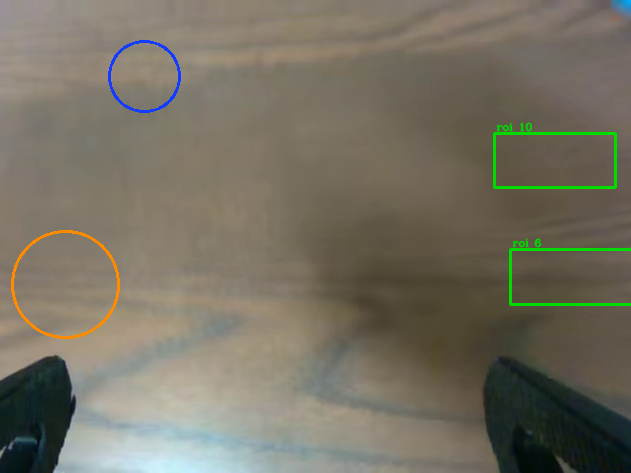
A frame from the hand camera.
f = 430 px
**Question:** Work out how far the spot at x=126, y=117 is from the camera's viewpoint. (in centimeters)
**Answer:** 29.7

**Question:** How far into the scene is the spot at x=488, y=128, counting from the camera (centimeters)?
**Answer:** 27.5

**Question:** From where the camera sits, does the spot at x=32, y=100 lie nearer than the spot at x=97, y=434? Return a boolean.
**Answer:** False

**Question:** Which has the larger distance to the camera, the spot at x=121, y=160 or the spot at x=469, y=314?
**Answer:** spot at x=121, y=160

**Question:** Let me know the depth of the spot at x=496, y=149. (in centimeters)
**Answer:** 27.0

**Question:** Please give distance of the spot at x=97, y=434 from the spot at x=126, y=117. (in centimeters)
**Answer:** 21.1

